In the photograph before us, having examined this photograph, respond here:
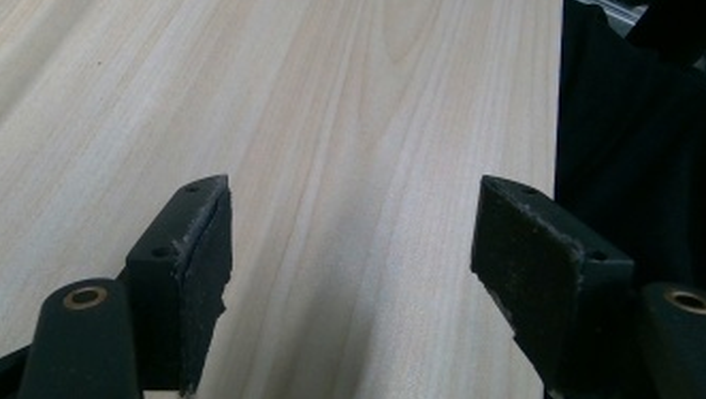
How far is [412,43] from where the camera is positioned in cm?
18.1

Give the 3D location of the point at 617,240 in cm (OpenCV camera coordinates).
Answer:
(13.7, 2.1, 25.4)

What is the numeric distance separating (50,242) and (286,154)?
0.236 ft

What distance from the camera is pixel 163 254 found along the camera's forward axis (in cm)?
6.6

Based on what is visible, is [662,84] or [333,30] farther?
[662,84]

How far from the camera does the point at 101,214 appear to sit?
0.410ft

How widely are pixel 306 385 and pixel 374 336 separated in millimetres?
24

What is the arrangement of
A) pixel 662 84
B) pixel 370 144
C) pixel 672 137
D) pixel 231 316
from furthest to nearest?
pixel 662 84, pixel 672 137, pixel 370 144, pixel 231 316

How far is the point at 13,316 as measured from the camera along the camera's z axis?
11.0 centimetres

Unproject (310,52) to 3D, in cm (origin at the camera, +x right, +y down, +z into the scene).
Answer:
(-1.6, -5.3, 16.6)

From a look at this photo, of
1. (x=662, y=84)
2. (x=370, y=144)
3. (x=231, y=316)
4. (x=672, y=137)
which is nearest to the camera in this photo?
(x=231, y=316)

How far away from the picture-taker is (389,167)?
0.515 feet

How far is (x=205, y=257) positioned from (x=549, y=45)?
0.182 meters

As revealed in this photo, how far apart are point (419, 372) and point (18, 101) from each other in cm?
14.2

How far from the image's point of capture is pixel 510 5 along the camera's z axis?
0.671 ft

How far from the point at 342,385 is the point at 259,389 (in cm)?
2.2

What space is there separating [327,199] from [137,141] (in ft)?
0.200

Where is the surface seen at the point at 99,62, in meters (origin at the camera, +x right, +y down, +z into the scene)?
(-0.082, -0.044, 0.141)

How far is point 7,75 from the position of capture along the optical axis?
0.131 meters

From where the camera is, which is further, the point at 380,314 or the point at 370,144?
the point at 370,144

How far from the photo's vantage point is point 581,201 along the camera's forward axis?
267 millimetres

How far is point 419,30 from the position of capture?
184 mm

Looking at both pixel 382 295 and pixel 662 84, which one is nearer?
pixel 382 295
